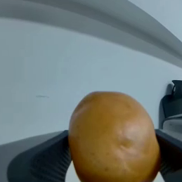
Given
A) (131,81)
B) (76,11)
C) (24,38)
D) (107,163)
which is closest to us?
(107,163)

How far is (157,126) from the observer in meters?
0.776

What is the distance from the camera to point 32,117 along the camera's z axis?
1.307 ft

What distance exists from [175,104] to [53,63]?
100.0cm

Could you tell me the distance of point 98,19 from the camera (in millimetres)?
467

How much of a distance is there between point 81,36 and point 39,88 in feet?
0.923

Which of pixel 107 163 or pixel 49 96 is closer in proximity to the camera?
pixel 107 163

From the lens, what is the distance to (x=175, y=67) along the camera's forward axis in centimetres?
87.8

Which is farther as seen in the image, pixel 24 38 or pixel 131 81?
pixel 131 81

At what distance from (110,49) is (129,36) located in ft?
0.588

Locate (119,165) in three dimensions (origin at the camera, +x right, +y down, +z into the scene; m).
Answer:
(0.013, 0.040, 0.049)

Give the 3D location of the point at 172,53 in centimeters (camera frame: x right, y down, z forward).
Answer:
(81.6, -38.0, 82.6)

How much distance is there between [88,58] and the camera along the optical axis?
0.472 meters

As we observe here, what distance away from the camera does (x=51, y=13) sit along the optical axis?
1.240ft

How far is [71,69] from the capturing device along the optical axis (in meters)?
0.446

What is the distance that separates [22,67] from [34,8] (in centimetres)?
24.6

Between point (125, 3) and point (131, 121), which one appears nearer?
point (131, 121)

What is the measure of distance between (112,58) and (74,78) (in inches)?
8.89

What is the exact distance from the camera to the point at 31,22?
35.4 cm

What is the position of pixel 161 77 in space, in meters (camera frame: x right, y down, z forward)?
(0.578, -0.103, 0.747)

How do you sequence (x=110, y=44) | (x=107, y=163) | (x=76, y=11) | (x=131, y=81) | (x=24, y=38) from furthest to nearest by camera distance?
(x=131, y=81) > (x=110, y=44) > (x=76, y=11) > (x=24, y=38) > (x=107, y=163)

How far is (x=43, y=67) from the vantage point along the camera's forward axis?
39.9 cm

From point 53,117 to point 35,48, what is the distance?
10.83 inches
